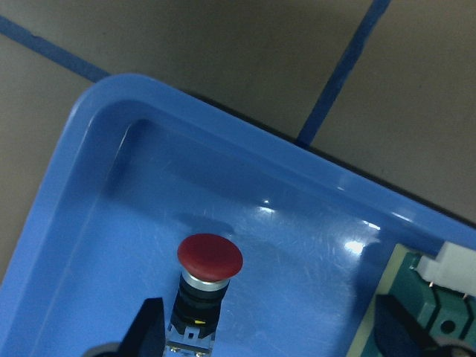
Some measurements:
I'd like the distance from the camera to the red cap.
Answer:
Approximately 19.1 cm.
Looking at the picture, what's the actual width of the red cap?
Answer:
Approximately 3.6 cm.
